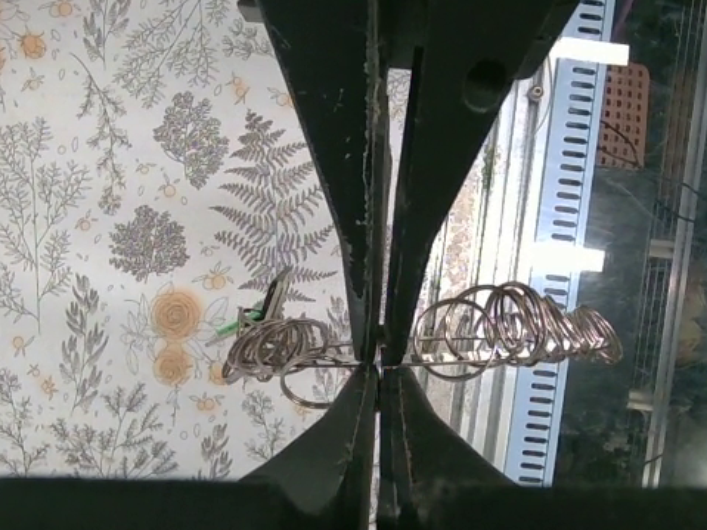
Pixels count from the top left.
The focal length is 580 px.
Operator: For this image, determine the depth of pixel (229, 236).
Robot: 463 millimetres
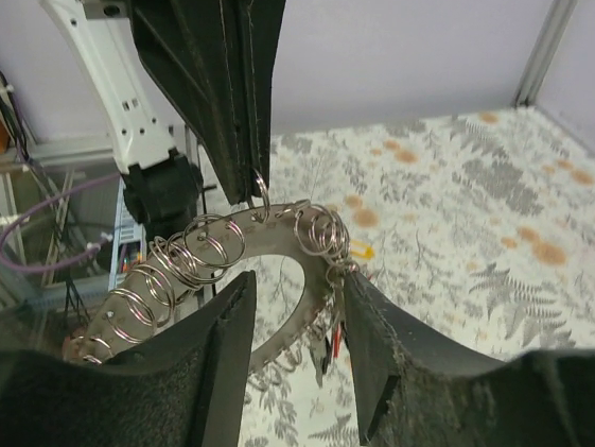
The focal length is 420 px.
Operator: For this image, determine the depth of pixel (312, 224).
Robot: 172 millimetres
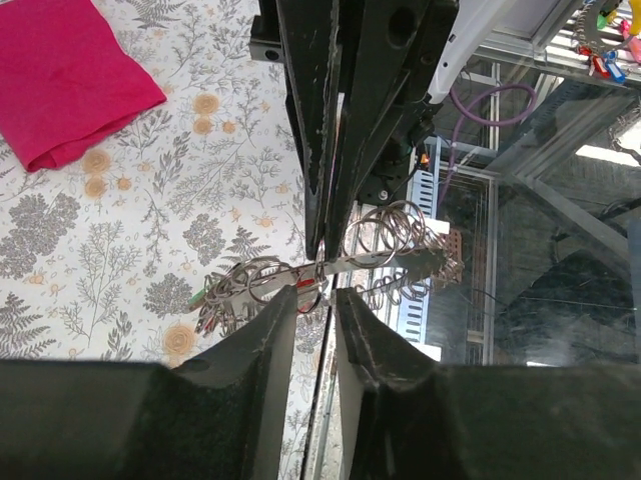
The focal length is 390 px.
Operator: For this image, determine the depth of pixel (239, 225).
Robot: 548 millimetres
